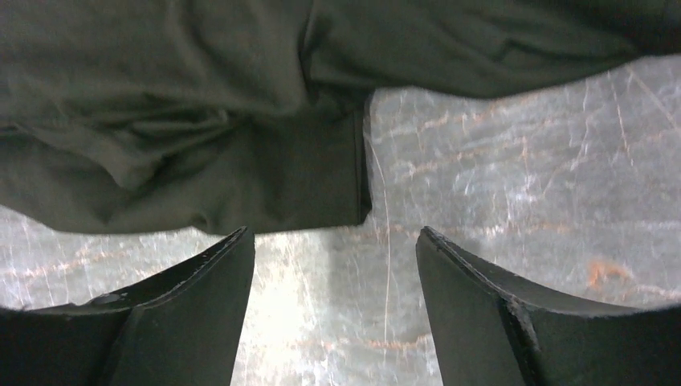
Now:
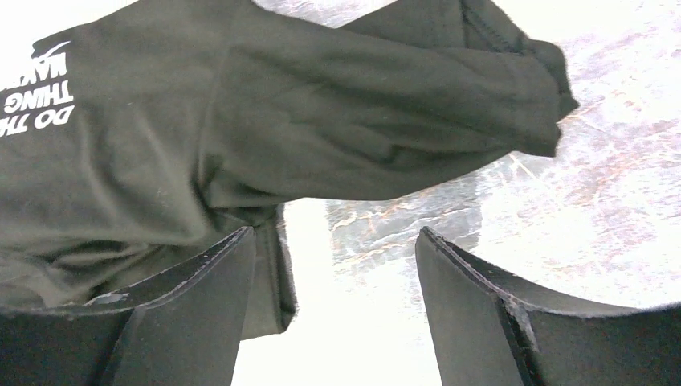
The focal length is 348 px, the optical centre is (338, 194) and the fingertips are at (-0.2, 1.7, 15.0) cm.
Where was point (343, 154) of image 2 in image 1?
[454, 42]
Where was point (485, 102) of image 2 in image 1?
out of view
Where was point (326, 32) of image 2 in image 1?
out of view
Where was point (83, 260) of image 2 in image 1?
[156, 129]
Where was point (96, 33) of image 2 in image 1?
out of view
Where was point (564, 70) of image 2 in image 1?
out of view
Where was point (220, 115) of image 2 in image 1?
out of view
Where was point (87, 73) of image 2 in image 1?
out of view
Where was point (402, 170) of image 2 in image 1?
[510, 68]
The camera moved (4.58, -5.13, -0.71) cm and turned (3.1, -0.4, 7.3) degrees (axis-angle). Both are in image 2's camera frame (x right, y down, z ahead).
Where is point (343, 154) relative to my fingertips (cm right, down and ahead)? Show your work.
In image 1: (454, 42)
Lens distortion: small
With the camera's turn undone = (454, 42) rotated by (-3.1, 0.4, -7.3) degrees = (435, 50)
Shift in y = 50 − 154 = -104 px
Pixels from centre = 50 − 194 = -144 px
Depth = (focal length × move down − pixels from centre × move ahead) ÷ shift = (348 × (-5.13) − (-144) × (-0.71)) ÷ (-104) = (-1785.24 − 102.24) ÷ (-104) = -1887.48 ÷ (-104) = 18.1 cm
Right of the camera = (x − centre x) × depth ÷ focal length = (343 − 338) × 18.1 ÷ 348 = 0.3 cm
Down from the camera = (y − centre y) × depth ÷ focal length = (154 − 194) × 18.1 ÷ 348 = -2.1 cm
Offset = (right, down, depth) − fingertips = (0.3, -2.1, 18.1) − (-0.2, 1.7, 15.0) = (0.5, -3.8, 3.1) cm
Between the fingers? no
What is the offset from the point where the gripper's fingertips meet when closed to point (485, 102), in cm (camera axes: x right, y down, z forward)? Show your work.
In image 1: out of view, so can't triangulate
Depth ≈ 14.8 cm
Right of the camera = (x − centre x) × depth ÷ focal length = (485 − 338) × 14.8 ÷ 348 = 6.3 cm
Down from the camera = (y − centre y) × depth ÷ focal length = (102 − 194) × 14.8 ÷ 348 = -3.9 cm
Offset = (right, down, depth) − fingertips = (6.3, -3.9, 14.8) − (-0.2, 1.7, 15.0) = (6.5, -5.6, -0.2) cm
Between the fingers? no
